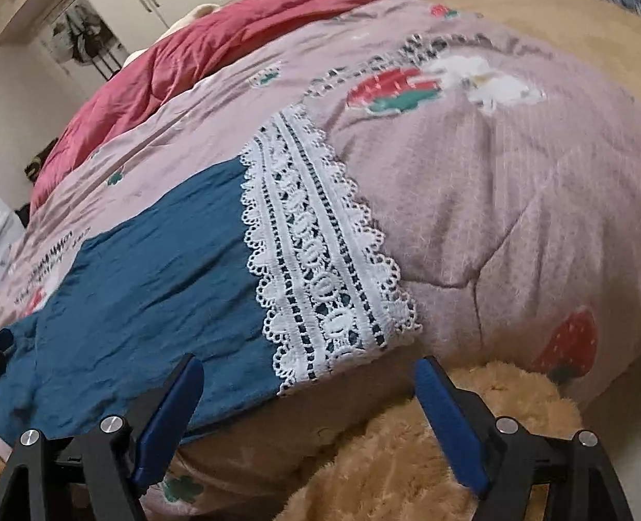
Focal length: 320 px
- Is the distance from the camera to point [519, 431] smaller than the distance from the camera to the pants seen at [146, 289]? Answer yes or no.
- Yes
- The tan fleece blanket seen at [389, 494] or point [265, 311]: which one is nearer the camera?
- The tan fleece blanket seen at [389, 494]
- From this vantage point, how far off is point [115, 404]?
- 16.0 centimeters
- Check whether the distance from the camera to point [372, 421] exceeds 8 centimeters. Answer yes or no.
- Yes
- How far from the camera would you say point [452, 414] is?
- 7.6 centimeters
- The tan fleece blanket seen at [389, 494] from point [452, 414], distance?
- 5.4 centimeters
